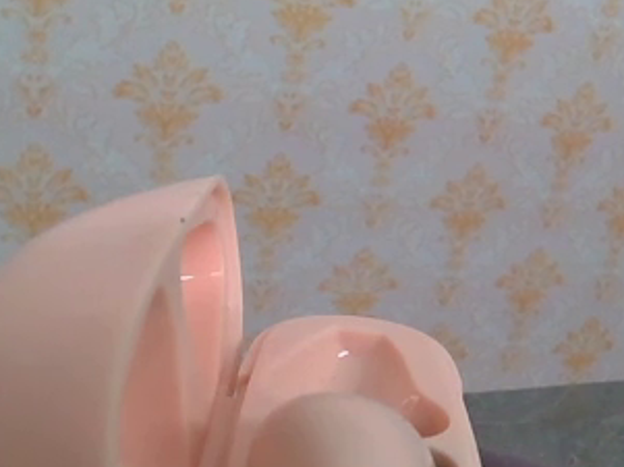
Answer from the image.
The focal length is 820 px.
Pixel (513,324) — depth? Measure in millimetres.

630 millimetres

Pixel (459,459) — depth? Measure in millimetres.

66 millimetres

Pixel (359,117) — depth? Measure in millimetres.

515 millimetres

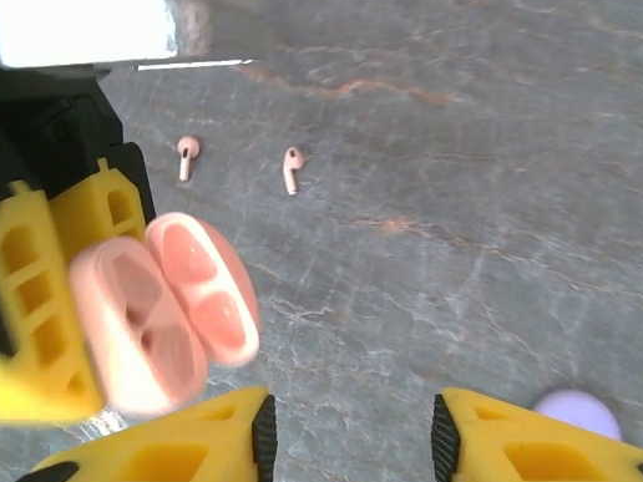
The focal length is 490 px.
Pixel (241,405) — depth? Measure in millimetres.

83 millimetres

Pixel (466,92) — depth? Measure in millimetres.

345 millimetres

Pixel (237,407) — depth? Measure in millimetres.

82 millimetres

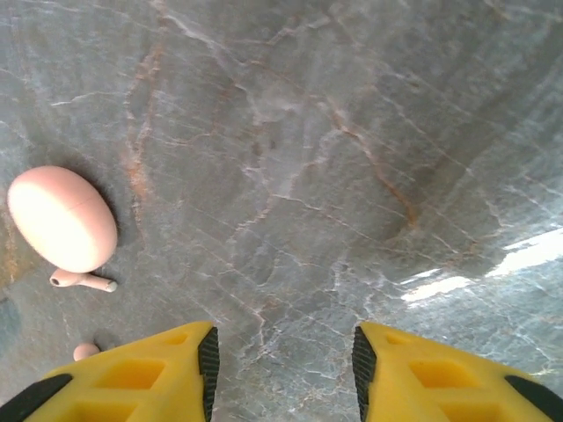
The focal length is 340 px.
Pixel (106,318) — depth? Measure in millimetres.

205 millimetres

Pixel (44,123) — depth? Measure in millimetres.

142 millimetres

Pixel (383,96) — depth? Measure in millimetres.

82 millimetres

